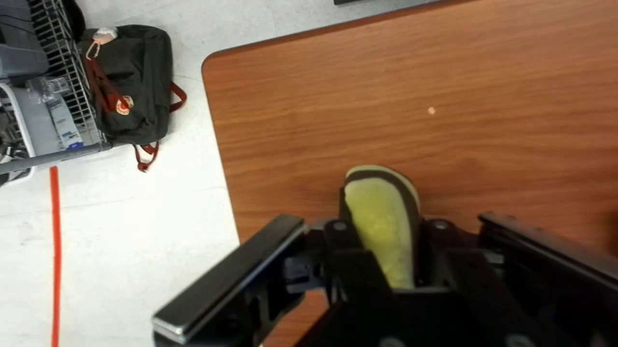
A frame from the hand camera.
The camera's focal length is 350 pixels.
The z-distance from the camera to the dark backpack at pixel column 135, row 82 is 107 cm.
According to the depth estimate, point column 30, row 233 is 147 cm from the camera.
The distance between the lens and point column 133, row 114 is 110 cm.
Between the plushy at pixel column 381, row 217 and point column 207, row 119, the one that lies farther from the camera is point column 207, row 119.
